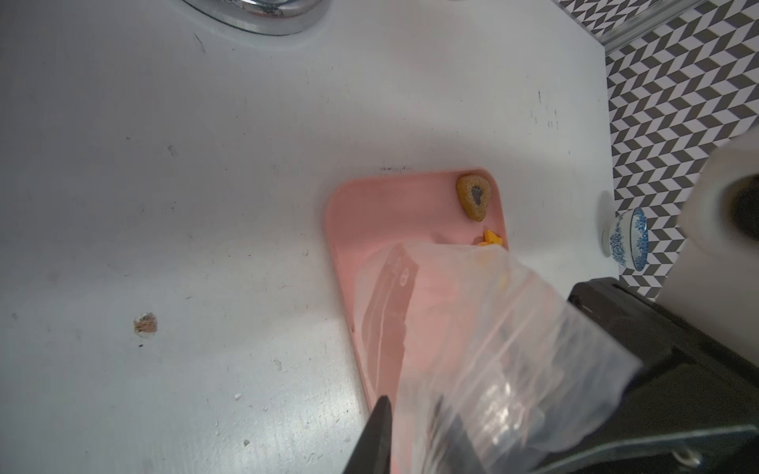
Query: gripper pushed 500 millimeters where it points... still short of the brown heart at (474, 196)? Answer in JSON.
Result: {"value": false}
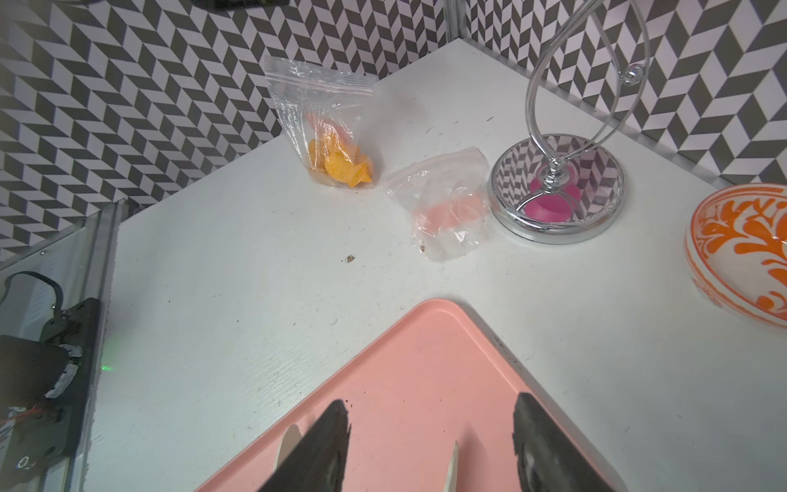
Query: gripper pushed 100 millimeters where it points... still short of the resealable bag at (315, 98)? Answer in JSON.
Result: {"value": true}
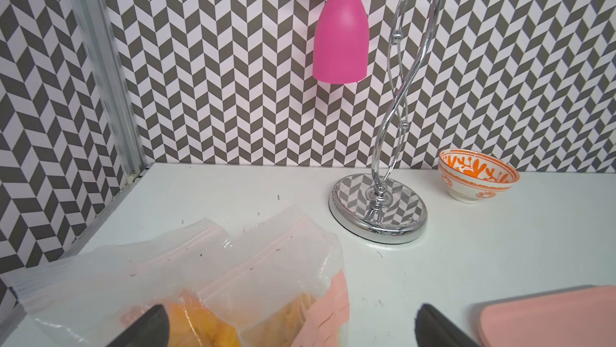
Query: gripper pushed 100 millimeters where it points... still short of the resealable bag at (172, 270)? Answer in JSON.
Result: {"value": true}
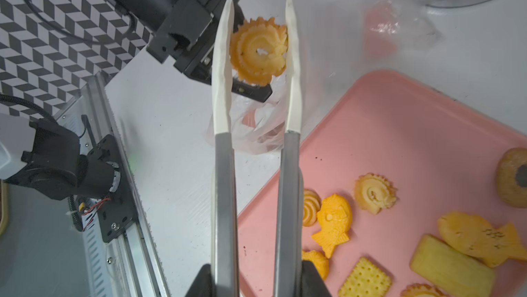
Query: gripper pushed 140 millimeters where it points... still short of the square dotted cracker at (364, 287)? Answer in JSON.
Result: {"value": false}
